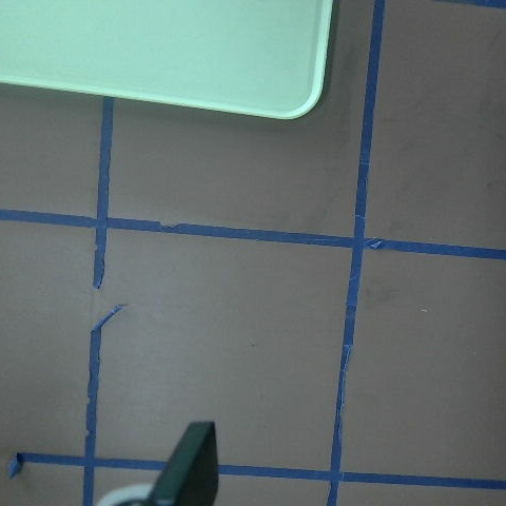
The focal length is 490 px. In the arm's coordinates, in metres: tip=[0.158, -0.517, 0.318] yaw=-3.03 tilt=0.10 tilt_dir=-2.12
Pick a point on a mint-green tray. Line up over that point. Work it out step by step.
Mint-green tray: pixel (247, 57)
Going straight down, the gripper lands at: (322, 305)
Error right in the image ≈ -0.064 m
Error up in the image ≈ 0.233 m
Image right, in the arm's axes = (cos(yaw), sin(yaw)) = (cos(-3.03), sin(-3.03)) = (-0.994, -0.111)
Image up, in the arm's axes = (-sin(yaw), cos(yaw)) = (0.111, -0.994)
Move = error right × image right + error up × image up = -0.064 × (-0.994, -0.111) + 0.233 × (0.111, -0.994) = (0.089, -0.224) m
Goal = tip + move = (0.158, -0.517) + (0.089, -0.224) = (0.247, -0.741) m
Distance to move = √(0.089² + (-0.224)²) = 0.241 m
Lined up before the move (within 0.02 m)? 0.241 ≥ 0.02, so no
